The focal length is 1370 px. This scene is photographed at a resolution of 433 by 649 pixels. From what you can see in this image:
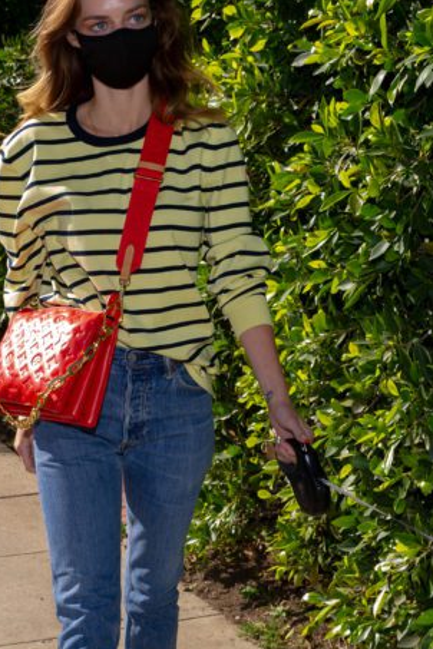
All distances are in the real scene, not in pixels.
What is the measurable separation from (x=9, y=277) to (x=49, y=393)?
0.46 m

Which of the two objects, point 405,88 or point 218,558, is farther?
point 218,558

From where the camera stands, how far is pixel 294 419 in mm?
3170

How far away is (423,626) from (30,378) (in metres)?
1.32

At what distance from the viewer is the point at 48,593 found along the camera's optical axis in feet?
16.8

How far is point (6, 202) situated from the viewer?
3238 millimetres

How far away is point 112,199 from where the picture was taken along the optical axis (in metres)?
3.09

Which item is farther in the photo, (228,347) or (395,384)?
(228,347)

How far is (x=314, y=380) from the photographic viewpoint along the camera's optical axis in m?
4.13

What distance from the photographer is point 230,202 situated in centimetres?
321

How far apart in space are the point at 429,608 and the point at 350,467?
46 centimetres

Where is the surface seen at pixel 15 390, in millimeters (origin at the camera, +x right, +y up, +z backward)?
(-463, -151, -3123)

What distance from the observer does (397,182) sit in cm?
343

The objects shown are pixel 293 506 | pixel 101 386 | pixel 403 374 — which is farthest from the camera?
pixel 293 506

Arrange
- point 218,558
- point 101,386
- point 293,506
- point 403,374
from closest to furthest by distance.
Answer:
point 101,386 → point 403,374 → point 293,506 → point 218,558

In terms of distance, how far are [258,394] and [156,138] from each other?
1.53 meters

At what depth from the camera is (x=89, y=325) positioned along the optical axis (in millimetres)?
3059

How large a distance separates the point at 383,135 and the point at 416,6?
0.33 meters

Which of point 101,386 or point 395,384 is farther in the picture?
point 395,384

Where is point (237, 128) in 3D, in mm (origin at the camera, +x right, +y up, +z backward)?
(65, 636, -4522)

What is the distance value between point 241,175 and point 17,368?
689 millimetres

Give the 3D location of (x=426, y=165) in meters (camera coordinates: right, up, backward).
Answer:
(0.51, 0.38, -3.39)

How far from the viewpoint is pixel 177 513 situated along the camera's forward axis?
320 cm
